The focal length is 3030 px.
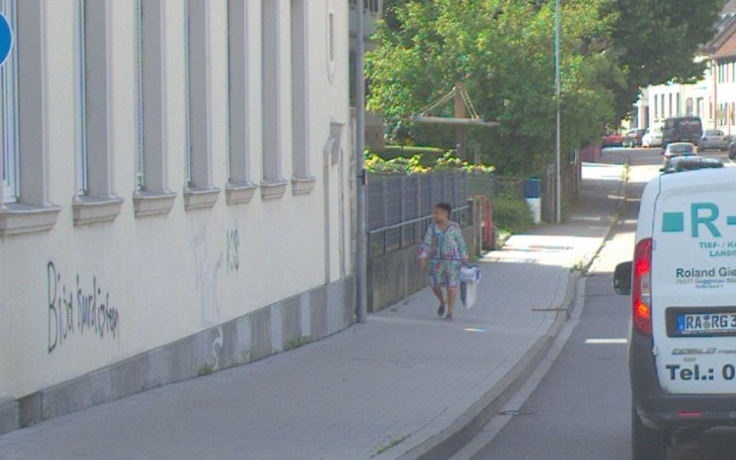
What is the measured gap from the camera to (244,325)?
2897 centimetres

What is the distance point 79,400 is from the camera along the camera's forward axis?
2154 cm

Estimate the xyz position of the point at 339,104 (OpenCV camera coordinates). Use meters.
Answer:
(-0.34, -1.47, 36.05)

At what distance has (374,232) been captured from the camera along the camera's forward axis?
39.1 meters

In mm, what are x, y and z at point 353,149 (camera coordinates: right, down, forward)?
(-180, -977, 37153)

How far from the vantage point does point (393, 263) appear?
42404 mm

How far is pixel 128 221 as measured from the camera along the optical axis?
77.2 feet

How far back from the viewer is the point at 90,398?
72.2 feet

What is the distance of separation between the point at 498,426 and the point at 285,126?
9.94 metres

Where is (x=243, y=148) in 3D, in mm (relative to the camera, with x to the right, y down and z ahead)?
(-1183, -774, 28966)

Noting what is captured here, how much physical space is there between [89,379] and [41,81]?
221cm

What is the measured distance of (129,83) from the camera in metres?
23.8

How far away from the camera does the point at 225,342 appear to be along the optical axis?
27.7m

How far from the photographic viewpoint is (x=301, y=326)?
32.7 meters
